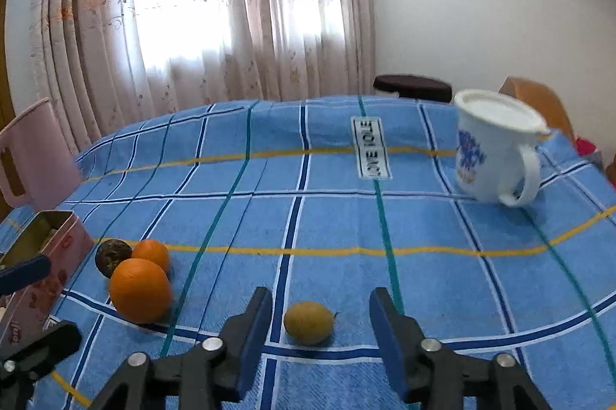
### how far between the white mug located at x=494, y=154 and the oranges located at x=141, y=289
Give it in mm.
295 millimetres

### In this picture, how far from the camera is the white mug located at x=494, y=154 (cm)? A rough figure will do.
19 centimetres

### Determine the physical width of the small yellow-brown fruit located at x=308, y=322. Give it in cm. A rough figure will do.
3 centimetres

